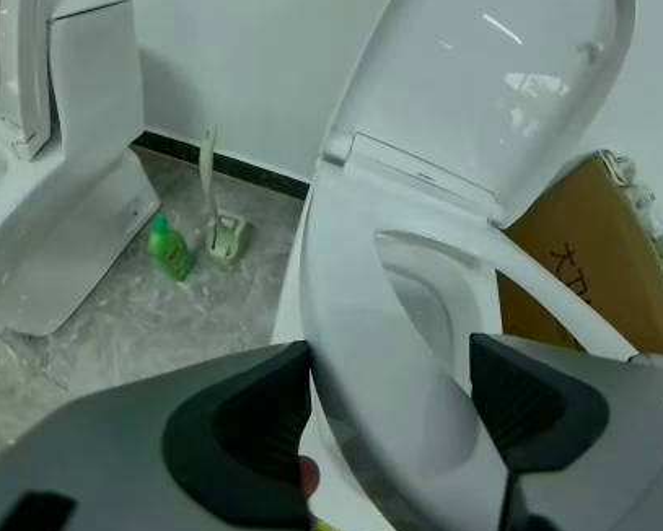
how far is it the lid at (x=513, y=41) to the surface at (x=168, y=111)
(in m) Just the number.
0.924
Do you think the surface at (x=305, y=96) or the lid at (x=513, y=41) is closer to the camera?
lid at (x=513, y=41)
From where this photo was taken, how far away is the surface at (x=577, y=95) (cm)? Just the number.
20.8
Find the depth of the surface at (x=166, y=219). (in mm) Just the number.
754
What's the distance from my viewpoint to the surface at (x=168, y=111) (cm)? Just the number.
65.3
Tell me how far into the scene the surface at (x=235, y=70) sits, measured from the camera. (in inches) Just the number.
20.0
